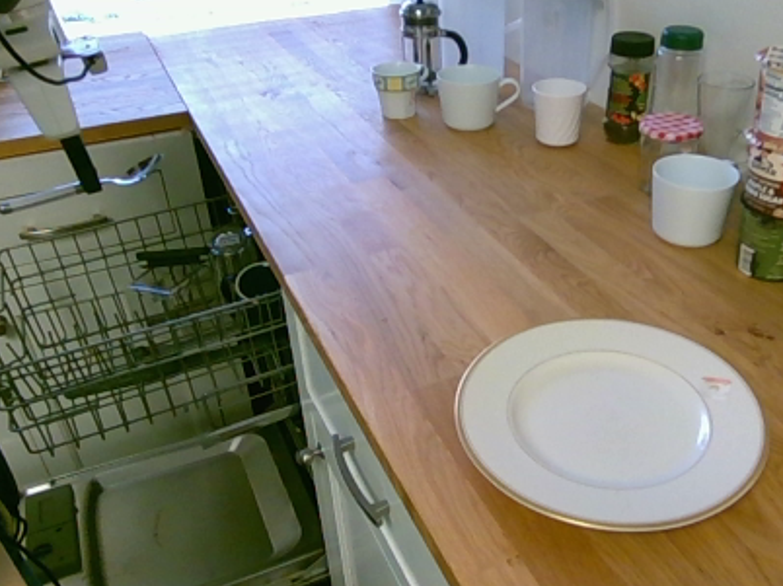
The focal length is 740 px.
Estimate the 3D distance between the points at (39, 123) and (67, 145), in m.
0.097
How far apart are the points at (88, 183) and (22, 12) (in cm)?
21.3
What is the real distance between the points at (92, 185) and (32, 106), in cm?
16.1
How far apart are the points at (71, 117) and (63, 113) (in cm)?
0.8
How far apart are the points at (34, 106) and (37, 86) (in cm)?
2.1
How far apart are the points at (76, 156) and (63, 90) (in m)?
0.128
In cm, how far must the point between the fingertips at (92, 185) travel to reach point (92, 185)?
1.0
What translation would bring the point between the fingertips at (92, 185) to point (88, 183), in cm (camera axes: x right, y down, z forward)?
0.2, -0.1, -1.3
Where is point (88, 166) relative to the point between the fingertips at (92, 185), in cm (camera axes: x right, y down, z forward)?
0.9, -2.0, -2.6
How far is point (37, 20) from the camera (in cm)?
79.9
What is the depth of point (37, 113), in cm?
78.6
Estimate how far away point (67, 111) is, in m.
0.798
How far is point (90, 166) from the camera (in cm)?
91.3
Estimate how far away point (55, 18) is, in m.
0.821
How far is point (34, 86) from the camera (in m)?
0.777
